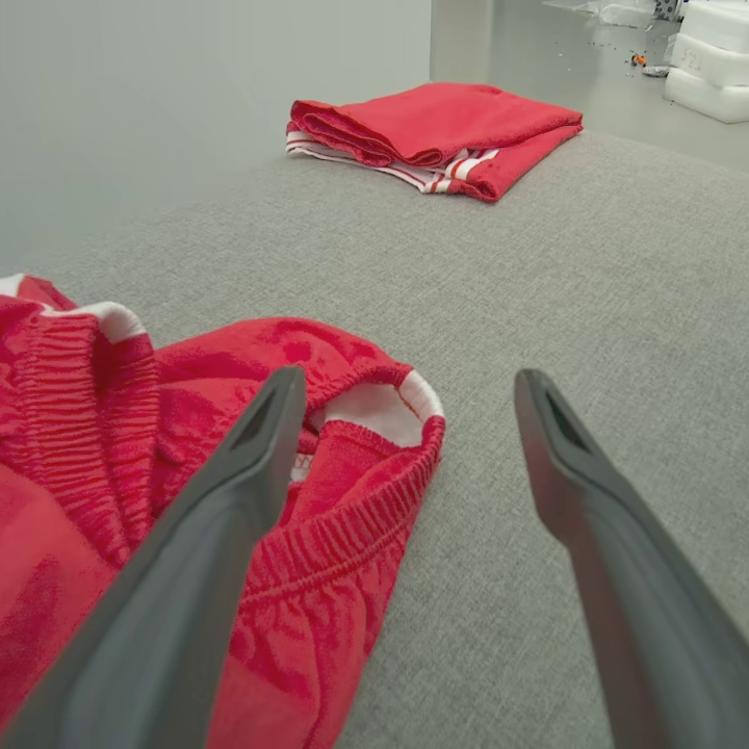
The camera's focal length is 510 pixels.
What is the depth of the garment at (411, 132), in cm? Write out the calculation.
Actual size ≈ 21.8 cm
Endpoints: (290, 116), (551, 152)
Size in pixels = √((551 - 290)² + (152 - 116)²) = 263 px
Depth = focal length × actual size / size in pixels = 510 × 21.8 / 263 = 42.3 cm
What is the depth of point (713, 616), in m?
0.061
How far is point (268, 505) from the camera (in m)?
0.083
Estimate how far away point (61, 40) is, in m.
0.537
